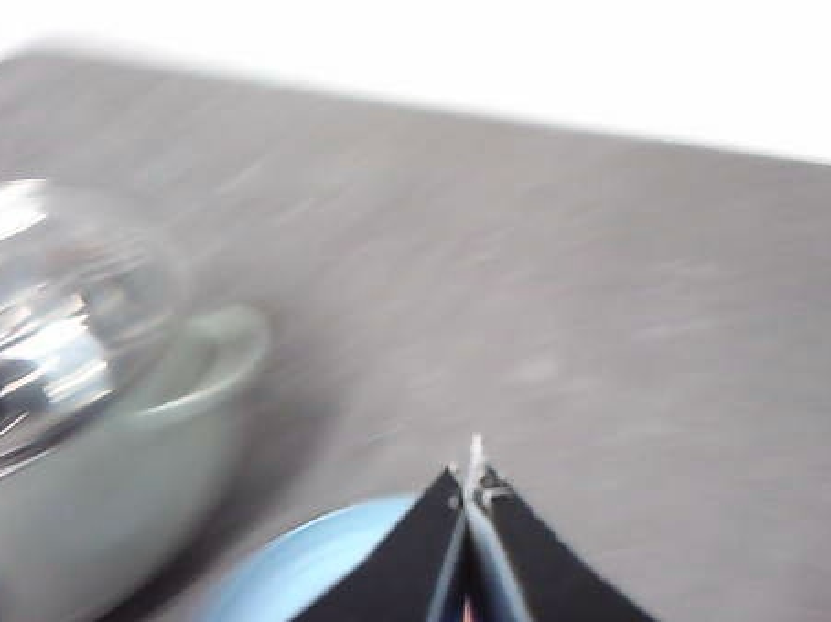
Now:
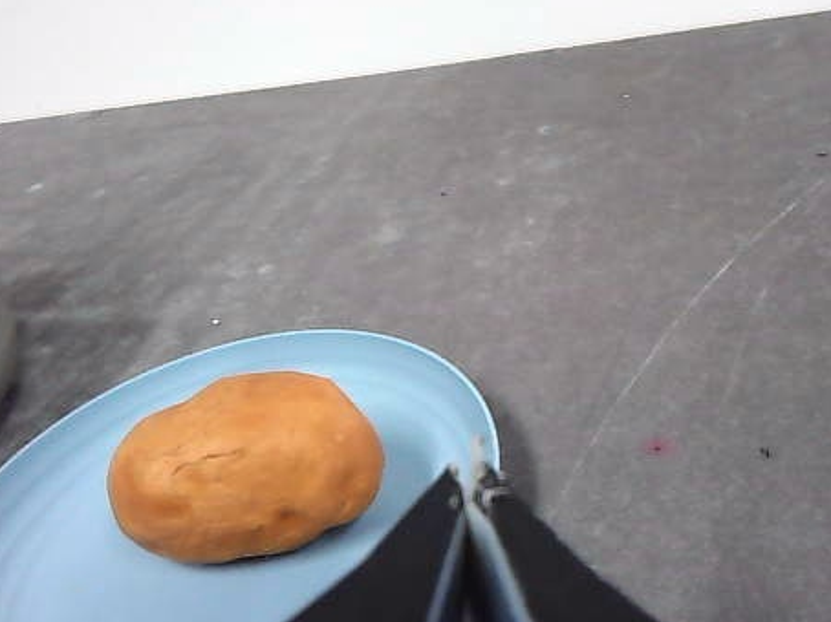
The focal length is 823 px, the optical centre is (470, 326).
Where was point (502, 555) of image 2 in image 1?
on the gripper
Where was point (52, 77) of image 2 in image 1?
[249, 39]
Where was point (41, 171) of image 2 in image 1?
[234, 157]
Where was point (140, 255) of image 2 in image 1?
[324, 314]
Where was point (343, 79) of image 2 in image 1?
[517, 117]
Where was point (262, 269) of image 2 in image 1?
[428, 374]
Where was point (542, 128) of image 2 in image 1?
[695, 269]
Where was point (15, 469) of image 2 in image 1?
[240, 581]
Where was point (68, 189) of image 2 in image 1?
[260, 194]
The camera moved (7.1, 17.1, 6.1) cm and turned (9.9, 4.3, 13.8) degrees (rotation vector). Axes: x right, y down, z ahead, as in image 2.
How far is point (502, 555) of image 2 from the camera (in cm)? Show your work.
Same point in image 1: it moves with the camera, so can't triangulate
Depth by eye ≈ 9.7 cm
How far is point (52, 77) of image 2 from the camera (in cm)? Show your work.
Same point in image 1: (249, 39)
Lens distortion: small
Without the rotation = (249, 39) rotated by (-9.9, -4.3, -13.8) degrees = (147, 251)
Disparity in y = 251 - 77 = 174 px
Pixels from centre = 251 - 326 = -75 px
Depth = (focal length × move down - pixels from centre × move ahead) / disparity = (823 × 17.1 - (-75) × 6.1) / 174 = (14073.3 - (-457.5)) / 174 = 14530.8 / 174 = 83.5 cm
